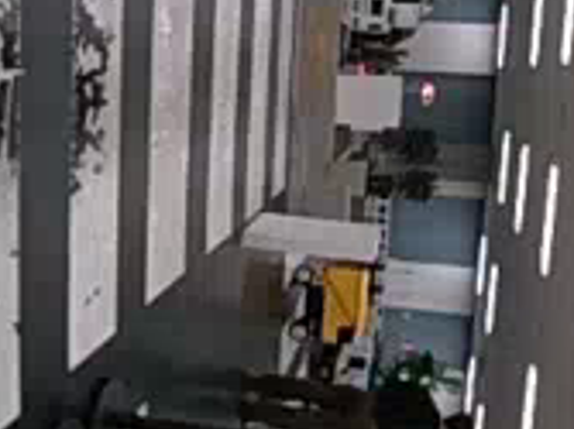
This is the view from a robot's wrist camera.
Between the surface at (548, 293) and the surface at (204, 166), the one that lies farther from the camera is the surface at (548, 293).
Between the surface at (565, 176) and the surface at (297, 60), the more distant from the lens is the surface at (565, 176).
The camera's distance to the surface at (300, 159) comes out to 701 centimetres.
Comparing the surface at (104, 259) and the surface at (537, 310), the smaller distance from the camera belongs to the surface at (104, 259).
